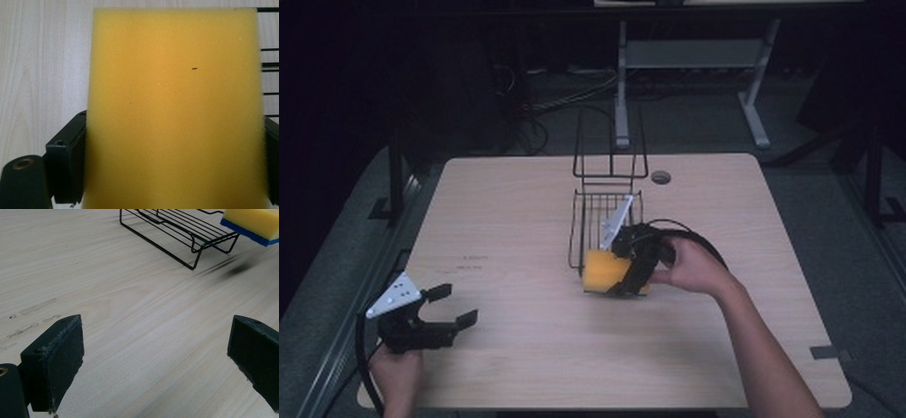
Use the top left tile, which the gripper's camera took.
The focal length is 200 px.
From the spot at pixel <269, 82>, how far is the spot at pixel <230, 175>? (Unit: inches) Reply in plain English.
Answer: 5.8 inches or so.
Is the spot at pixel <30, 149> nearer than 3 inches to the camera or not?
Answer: No.
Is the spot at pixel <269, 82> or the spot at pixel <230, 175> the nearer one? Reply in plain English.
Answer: The spot at pixel <230, 175>, by the look of it.
